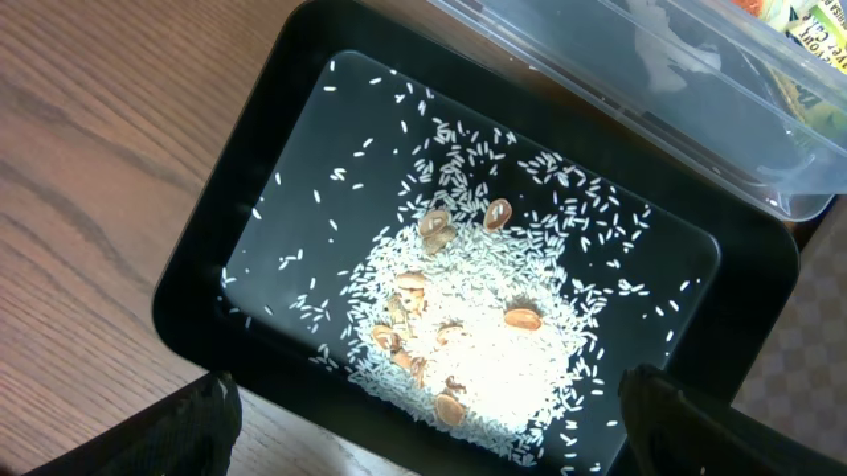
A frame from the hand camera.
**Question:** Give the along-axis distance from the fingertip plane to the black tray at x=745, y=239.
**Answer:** Approx. 5.1 in

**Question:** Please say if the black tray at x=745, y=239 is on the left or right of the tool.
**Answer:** Right

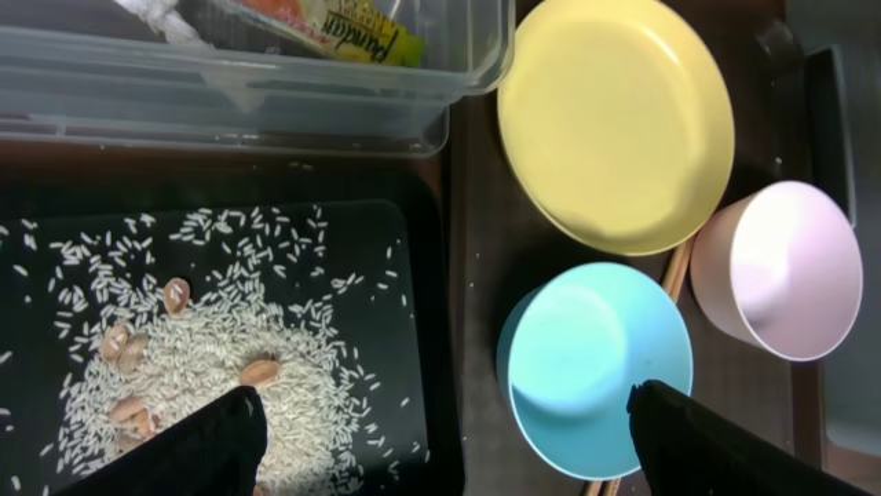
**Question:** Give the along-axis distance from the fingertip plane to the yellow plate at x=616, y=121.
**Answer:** Approx. 10.0 in

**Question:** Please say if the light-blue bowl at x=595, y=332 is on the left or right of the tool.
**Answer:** Right

